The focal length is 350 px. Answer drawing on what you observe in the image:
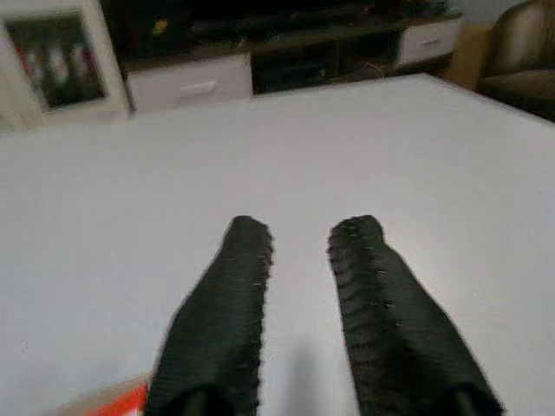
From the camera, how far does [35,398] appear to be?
18.0 cm

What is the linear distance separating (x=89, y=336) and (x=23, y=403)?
41 millimetres

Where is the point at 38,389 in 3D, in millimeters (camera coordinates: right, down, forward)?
(-124, 97, 183)

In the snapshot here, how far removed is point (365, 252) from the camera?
7.9cm

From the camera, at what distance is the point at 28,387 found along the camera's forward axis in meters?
0.185

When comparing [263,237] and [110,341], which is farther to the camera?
[110,341]

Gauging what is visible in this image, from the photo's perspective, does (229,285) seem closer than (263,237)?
Yes

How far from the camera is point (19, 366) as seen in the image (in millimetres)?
196

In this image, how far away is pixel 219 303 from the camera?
0.207 ft

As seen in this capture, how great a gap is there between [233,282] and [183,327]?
0.040 ft

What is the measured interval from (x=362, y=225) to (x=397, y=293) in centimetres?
2.8

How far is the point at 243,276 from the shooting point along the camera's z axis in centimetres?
7.0

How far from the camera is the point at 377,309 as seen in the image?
0.214ft

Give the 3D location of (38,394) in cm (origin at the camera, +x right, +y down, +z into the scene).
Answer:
(-12.2, 9.8, 18.1)

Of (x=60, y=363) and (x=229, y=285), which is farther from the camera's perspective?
(x=60, y=363)

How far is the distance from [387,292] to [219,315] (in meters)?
0.031

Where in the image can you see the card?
[122, 401]

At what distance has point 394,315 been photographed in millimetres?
62
